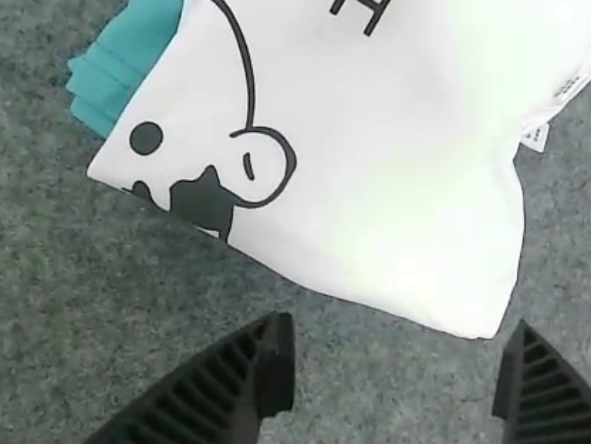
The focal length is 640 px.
From this vantage point, how far off is the white shirt near (x=409, y=100) in millimetres?
216 mm
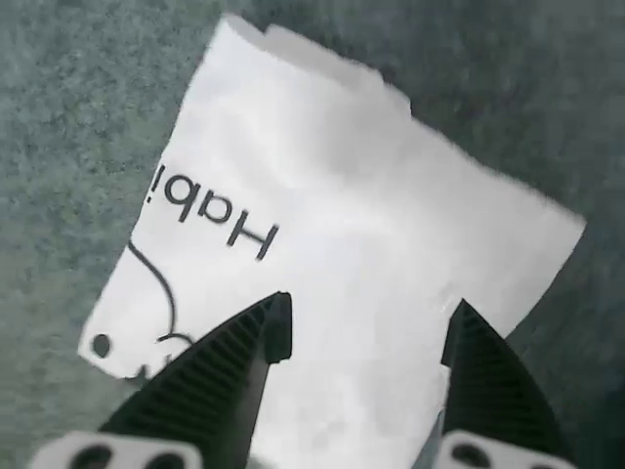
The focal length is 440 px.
From this vantage point, how far off is the folded white shirt near (x=342, y=215) in millimetres?
195 mm
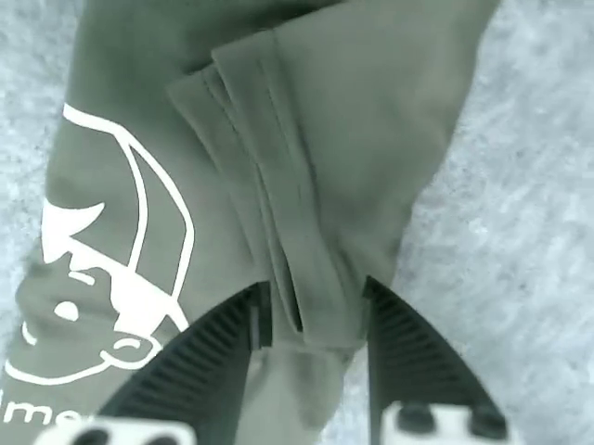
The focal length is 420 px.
From this vantage point, how far off is the olive shirt near (x=371, y=121) in millimetres?
139 mm
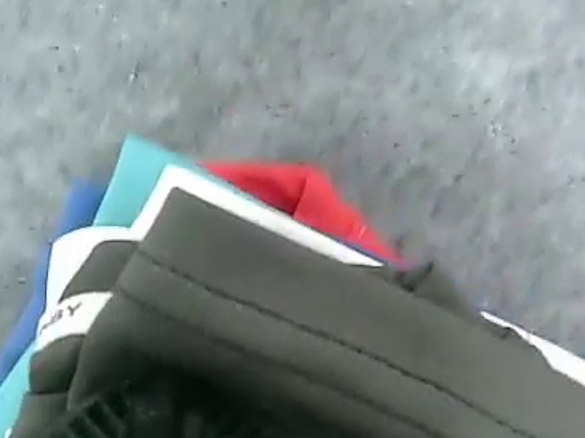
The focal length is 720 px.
From this vantage point, how far off is the point at (x=63, y=56) in millimetres?
193 mm
